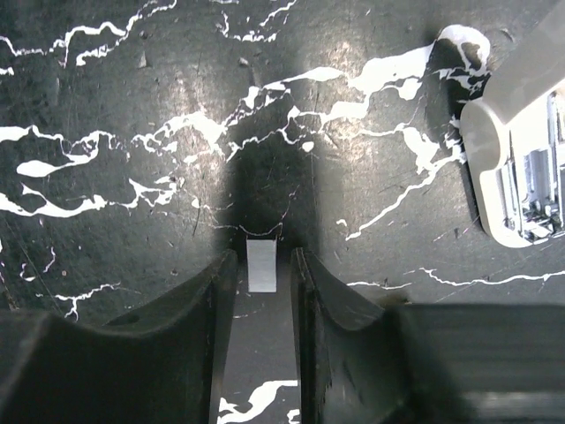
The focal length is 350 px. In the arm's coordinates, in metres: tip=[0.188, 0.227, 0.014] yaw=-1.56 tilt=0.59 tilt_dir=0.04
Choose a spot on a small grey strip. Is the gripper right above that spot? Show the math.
Small grey strip: at (261, 251)
Spot straight below the gripper: (264, 251)
Error right in the image: about -0.001 m
Error up in the image: about 0.000 m
Image right, in the arm's axes = (cos(yaw), sin(yaw)) = (cos(-1.56), sin(-1.56)) = (0.011, -1.000)
Image up, in the arm's axes = (-sin(yaw), cos(yaw)) = (1.000, 0.011)
Move = error right * image right + error up * image up = -0.001 * (0.011, -1.000) + 0.000 * (1.000, 0.011) = (0.000, 0.001) m
Goal = tip + move = (0.188, 0.227) + (0.000, 0.001) = (0.188, 0.228) m
Distance to move = sqrt(0.000^2 + 0.001^2) = 0.001 m
Lined up (within 0.02 m)? 0.001 < 0.02, so yes
